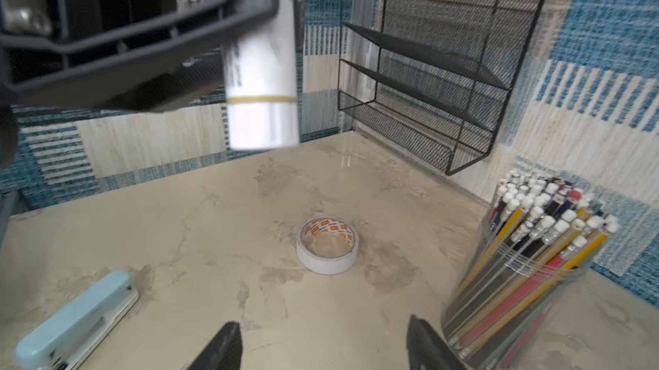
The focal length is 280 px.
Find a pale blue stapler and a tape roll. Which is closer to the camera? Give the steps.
Pale blue stapler: pixel (76, 329), depth ~ 26.8 cm
Tape roll: pixel (327, 244), depth ~ 43.0 cm
Comparison: 26.8 < 43.0
Closer: pale blue stapler
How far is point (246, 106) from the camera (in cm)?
9.2
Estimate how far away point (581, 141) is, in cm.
43.3
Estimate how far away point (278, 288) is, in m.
0.362
